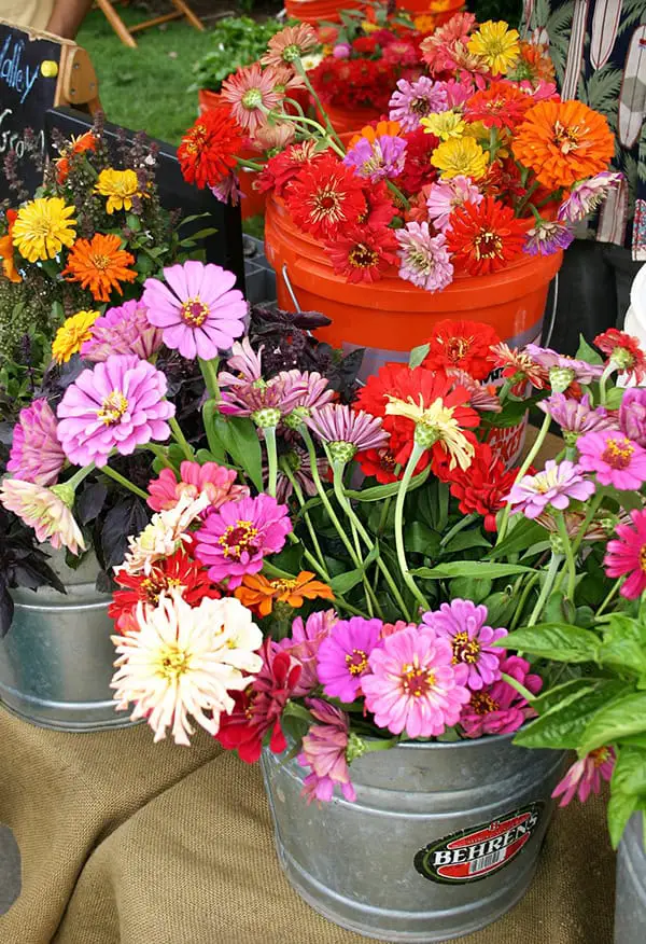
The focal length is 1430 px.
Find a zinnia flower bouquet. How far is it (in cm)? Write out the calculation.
Location: (420, 158)
Edge pixels: (184, 146), (617, 175)
Span in the image = √((617 - 184)² + (175 - 146)²) = 434 px
Physical span ≈ 47.0 cm
Distance = focal length × physical span / span in the image = 1430 × 47.0 / 434 = 154.9 cm
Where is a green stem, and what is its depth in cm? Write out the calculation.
Location: (399, 525)
Edge pixels: (415, 443), (425, 609)
Span in the image = √((425 - 415)² + (609 - 443)²) = 166 px
Physical span ≈ 13.1 cm
Distance = focal length × physical span / span in the image = 1430 × 13.1 / 166 = 112.8 cm
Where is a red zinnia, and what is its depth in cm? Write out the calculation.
Location: (261, 707)
Edge pixels: (240, 759), (285, 652)
Span in the image = √((285 - 240)² + (759 - 652)²) = 116 px
Physical span ≈ 8.5 cm
Distance = focal length × physical span / span in the image = 1430 × 8.5 / 116 = 104.8 cm
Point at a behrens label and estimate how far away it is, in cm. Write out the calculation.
Location: (479, 847)
Edge pixels: (420, 874), (539, 819)
Span in the image = √((539 - 420)² + (874 - 819)²) = 131 px
Physical span ≈ 11.2 cm
Distance = focal length × physical span / span in the image = 1430 × 11.2 / 131 = 122.3 cm
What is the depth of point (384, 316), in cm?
160.9
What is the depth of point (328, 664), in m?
1.064
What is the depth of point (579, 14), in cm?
227.2
